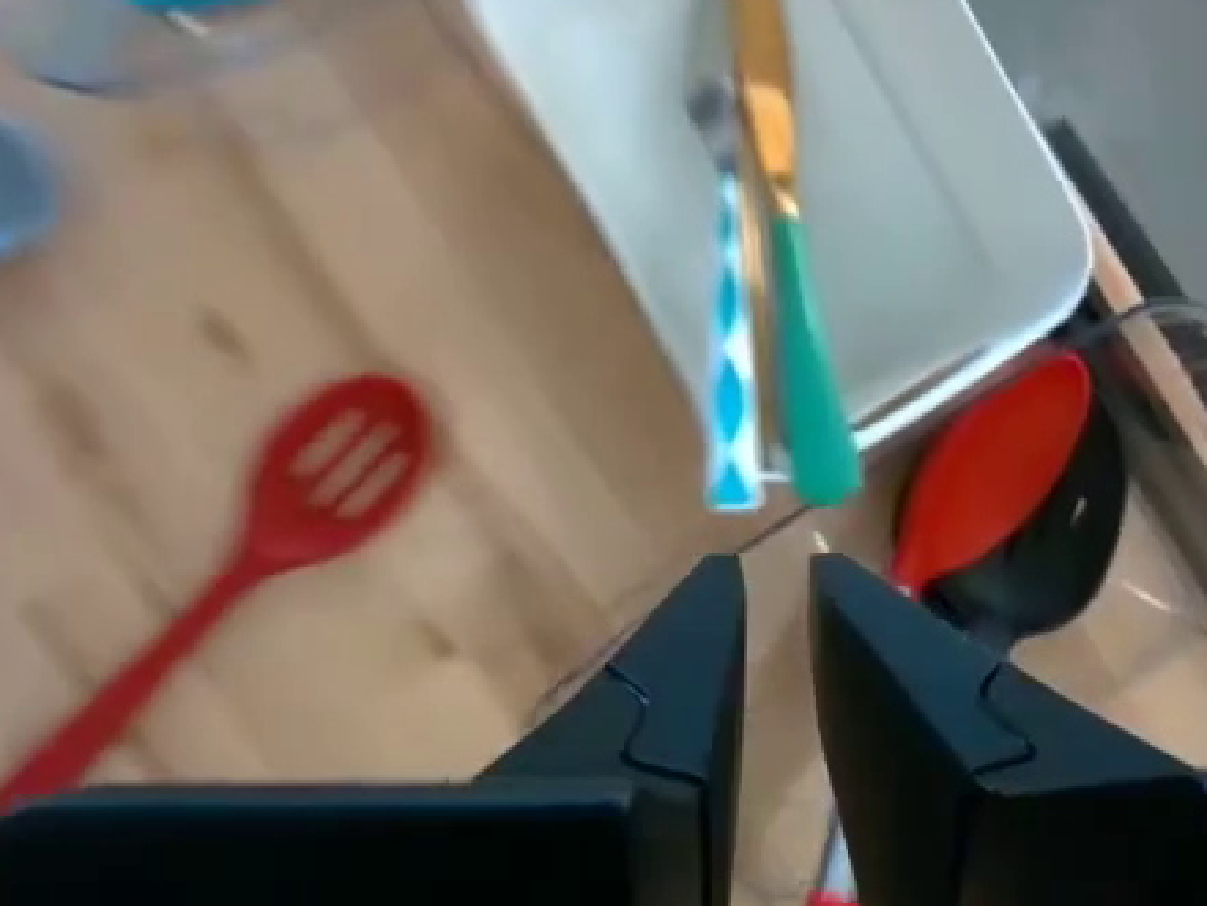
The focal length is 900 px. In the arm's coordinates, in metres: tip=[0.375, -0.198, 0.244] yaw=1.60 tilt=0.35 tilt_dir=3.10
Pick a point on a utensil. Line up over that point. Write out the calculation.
Utensil: at (343, 463)
Spot straight below the gripper: (729, 508)
Gap right in the image ≈ -0.145 m
Gap up in the image ≈ 0.011 m
Image right, in the arm's axes = (cos(yaw), sin(yaw)) = (cos(1.60), sin(1.60)) = (-0.029, 1.000)
Image up, in the arm's axes = (-sin(yaw), cos(yaw)) = (-1.000, -0.029)
Move = gap right × image right + gap up × image up = -0.145 × (-0.029, 1.000) + 0.011 × (-1.000, -0.029) = (-0.007, -0.145) m
Goal = tip + move = (0.375, -0.198) + (-0.007, -0.145) = (0.368, -0.343) m
Length of the move = √((-0.007)² + (-0.145)²) = 0.145 m
Lined up already (within 0.02 m)? 0.145 ≥ 0.02, so no
